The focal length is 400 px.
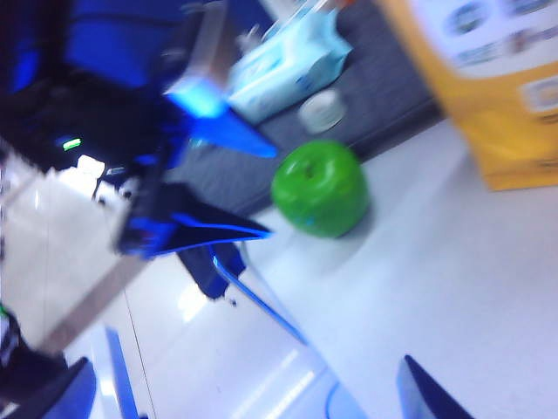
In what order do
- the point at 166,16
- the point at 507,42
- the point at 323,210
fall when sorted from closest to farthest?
the point at 507,42 < the point at 323,210 < the point at 166,16

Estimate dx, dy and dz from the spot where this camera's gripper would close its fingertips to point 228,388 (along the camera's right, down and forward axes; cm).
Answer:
(-18.0, 58.0, 127.2)

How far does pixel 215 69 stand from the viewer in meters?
0.190

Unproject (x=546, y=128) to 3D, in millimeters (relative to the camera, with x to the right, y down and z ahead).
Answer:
(145, -44, 221)

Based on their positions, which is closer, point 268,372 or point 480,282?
point 480,282

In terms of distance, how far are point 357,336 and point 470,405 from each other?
83 mm

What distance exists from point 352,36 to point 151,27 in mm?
336

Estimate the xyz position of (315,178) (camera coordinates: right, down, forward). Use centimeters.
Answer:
(2.4, -2.3, 31.0)

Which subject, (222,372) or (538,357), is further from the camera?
(222,372)

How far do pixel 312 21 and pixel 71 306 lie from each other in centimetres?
249.1

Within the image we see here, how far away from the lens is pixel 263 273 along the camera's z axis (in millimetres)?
381

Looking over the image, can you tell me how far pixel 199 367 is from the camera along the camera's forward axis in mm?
1505

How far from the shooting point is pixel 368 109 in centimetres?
39.5

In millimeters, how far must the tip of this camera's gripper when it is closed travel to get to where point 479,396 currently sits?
182

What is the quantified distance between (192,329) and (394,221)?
1.500 metres

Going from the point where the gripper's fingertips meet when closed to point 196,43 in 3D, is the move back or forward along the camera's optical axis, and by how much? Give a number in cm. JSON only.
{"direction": "forward", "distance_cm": 9.4}

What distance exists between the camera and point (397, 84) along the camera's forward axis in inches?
15.41

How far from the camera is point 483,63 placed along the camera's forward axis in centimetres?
19.9

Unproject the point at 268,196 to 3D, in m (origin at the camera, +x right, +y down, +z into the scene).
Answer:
(-0.017, -0.012, 0.424)

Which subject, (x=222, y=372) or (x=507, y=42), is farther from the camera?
(x=222, y=372)

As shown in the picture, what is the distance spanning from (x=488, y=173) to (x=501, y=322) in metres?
0.103

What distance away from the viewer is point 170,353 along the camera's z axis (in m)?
1.648

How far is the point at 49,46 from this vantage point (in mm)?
218

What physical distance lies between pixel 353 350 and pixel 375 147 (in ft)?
0.637

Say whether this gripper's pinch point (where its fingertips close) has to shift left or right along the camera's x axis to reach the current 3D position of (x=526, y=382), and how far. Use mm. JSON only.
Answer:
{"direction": "right", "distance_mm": 137}

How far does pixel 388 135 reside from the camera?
14.77 inches

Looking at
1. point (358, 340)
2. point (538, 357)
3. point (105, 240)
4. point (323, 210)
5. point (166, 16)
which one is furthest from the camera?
point (105, 240)
